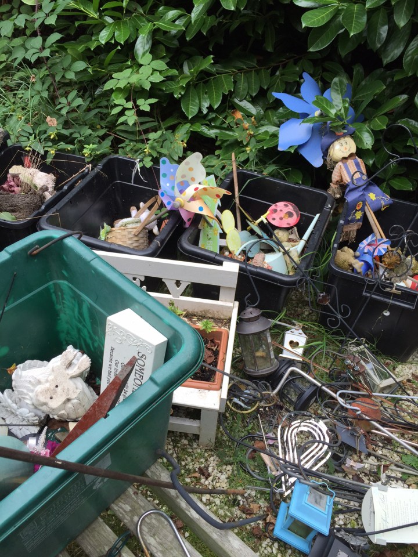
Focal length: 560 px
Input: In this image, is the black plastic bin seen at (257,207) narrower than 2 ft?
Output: yes
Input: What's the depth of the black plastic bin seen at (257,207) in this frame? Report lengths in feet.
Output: around 6.6 ft
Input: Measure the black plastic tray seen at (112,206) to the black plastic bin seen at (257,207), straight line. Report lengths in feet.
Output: around 1.8 ft
